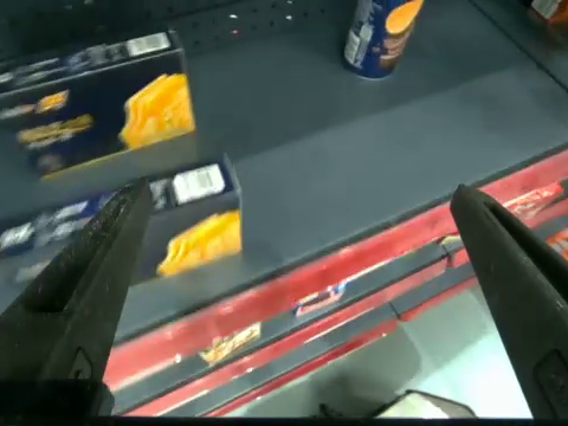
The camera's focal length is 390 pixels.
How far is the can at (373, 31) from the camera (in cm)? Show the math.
True size ≈ 5.9 cm
Edge pixels: (353, 24), (405, 42)
Size in the image = √((405 - 353)² + (42 - 24)²) = 55 px
Distance = focal length × true size / size in the image = 390 × 5.9 / 55 = 41.8 cm
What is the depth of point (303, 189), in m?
0.375
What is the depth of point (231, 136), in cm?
39.9
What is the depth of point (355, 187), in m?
0.381
